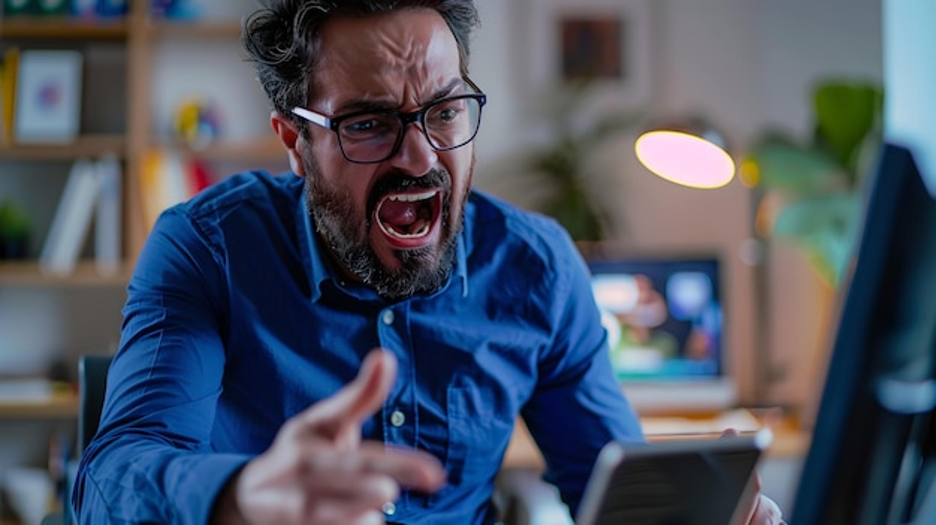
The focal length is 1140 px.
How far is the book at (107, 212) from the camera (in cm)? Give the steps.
Endpoints: (108, 153), (107, 272)
Real size: about 38.0 cm
Size in the image = sqrt((108 - 107)^2 + (272 - 153)^2) = 119 px
Depth = focal length * real size / size in the image = 1140 * 38.0 / 119 = 364.0 cm
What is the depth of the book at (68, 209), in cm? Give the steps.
Endpoints: (93, 161), (53, 272)
Real size: about 37.7 cm
Size in the image = sqrt((93 - 53)^2 + (272 - 161)^2) = 118 px
Depth = focal length * real size / size in the image = 1140 * 37.7 / 118 = 364.2 cm
